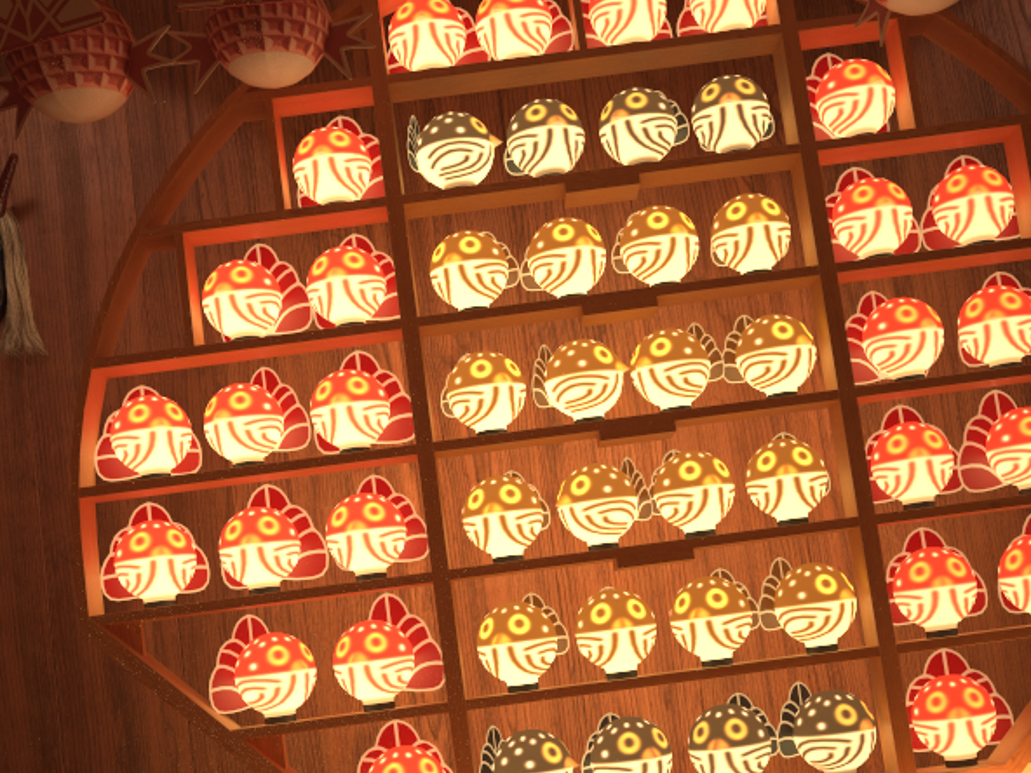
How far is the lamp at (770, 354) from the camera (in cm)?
270.0
